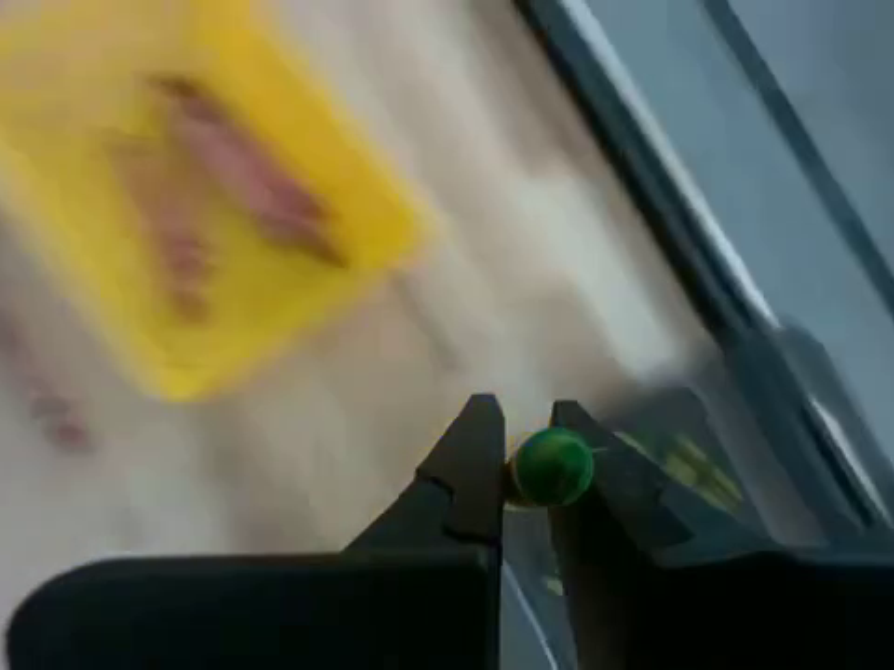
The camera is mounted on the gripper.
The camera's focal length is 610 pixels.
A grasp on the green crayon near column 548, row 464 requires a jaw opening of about 1 centimeter.
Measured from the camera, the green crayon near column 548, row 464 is 8 centimeters away.
